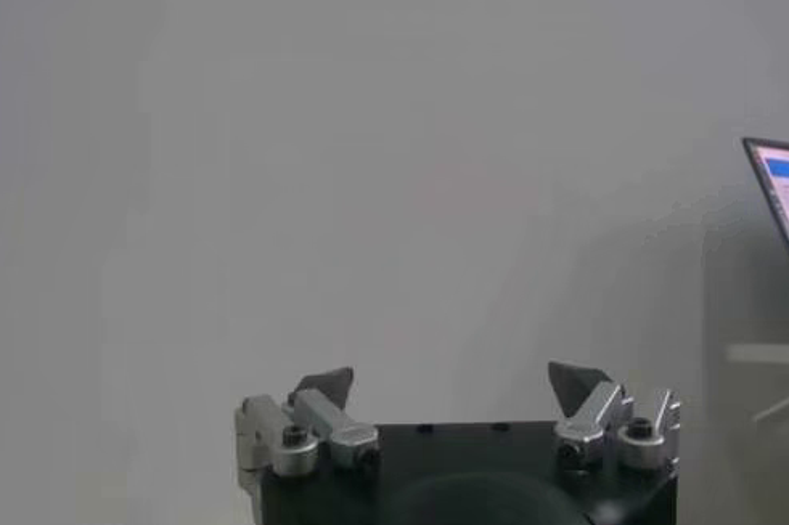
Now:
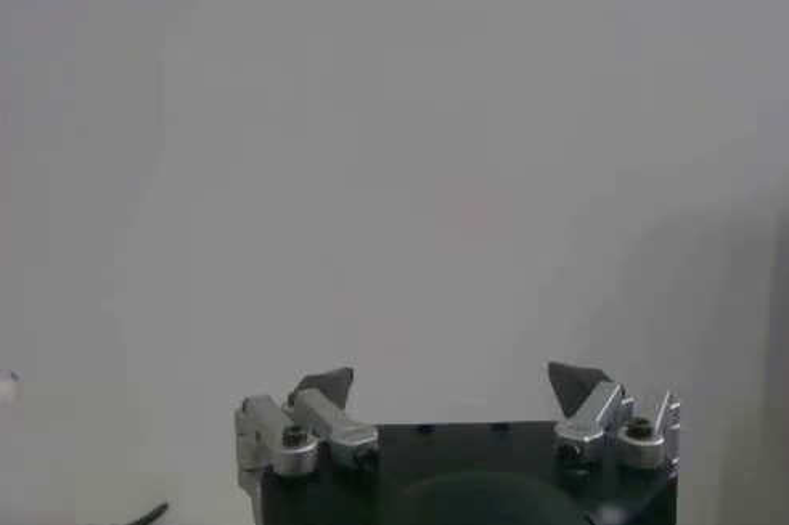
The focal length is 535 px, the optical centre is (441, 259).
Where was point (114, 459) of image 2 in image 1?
[79, 490]
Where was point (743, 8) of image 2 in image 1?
[658, 39]
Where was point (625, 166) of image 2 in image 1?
[562, 183]
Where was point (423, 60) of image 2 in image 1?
[370, 93]
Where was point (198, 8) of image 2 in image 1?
[154, 51]
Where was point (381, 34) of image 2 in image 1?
[329, 70]
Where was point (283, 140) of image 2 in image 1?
[240, 171]
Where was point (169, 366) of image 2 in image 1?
[133, 393]
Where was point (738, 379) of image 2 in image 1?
[677, 375]
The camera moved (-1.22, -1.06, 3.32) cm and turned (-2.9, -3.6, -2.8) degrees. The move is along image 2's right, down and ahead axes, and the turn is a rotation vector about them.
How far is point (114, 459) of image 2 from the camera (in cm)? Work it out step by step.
Match in image 1: (79, 490)
Lens distortion: small
Corrected for the turn = (79, 490) rotated by (2.9, 3.6, 2.8) degrees = (123, 434)
Shift in y = 434 - 459 = -25 px
Pixels from centre = 434 - 259 = 175 px
Depth = (focal length * move down - pixels from centre * move ahead) / shift = (535 * (-1.06) - 175 * 3.32) / (-25) = (-567.1 - 581) / (-25) = -1148.1 / (-25) = 45.9 cm
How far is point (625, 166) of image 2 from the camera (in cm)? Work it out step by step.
Match in image 1: (562, 183)
Lens distortion: small
Corrected for the turn = (562, 183) rotated by (2.9, 3.6, 2.8) degrees = (603, 161)
Shift in x = 603 - 625 = -22 px
Pixels from centre = 603 - 441 = 162 px
Depth = (focal length * move right - pixels from centre * move ahead) / shift = (535 * (-1.22) - 162 * 3.32) / (-22) = (-652.7 - 537.84) / (-22) = -1190.54 / (-22) = 54.1 cm
